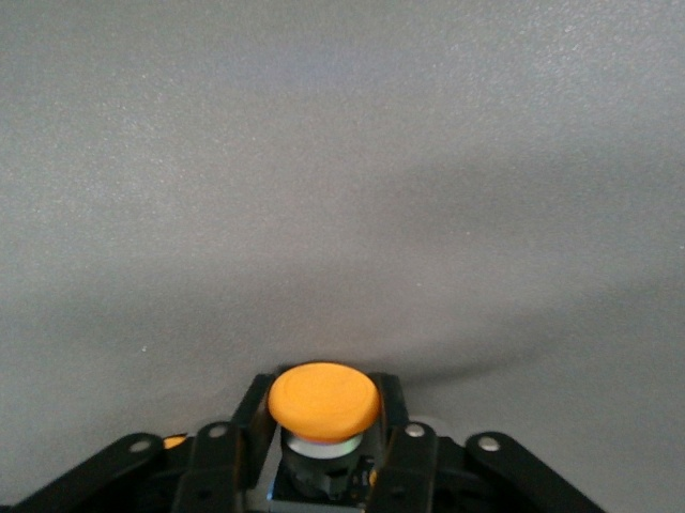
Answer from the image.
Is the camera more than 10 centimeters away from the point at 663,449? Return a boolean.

True

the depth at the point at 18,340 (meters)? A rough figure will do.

0.16 meters.

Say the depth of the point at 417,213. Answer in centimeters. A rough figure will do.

15 centimeters.

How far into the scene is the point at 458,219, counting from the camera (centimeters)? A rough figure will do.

15 centimeters.

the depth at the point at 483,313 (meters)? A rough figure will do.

0.16 meters.

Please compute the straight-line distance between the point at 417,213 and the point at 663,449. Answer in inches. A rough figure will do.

5 inches.

